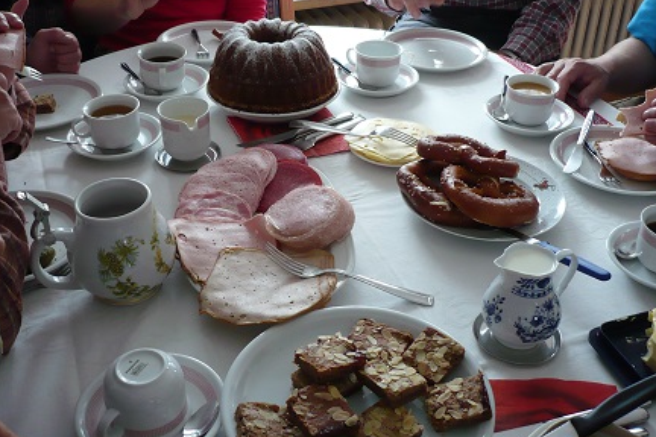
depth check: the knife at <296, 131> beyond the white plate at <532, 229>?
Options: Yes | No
Yes
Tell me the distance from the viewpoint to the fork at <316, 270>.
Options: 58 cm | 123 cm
123 cm
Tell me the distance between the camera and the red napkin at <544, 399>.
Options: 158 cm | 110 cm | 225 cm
110 cm
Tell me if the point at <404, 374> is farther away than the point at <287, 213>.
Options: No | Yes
No
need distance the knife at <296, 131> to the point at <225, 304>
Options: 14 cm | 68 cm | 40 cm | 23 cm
40 cm
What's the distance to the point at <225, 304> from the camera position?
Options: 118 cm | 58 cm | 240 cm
118 cm
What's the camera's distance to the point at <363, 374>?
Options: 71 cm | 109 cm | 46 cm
109 cm
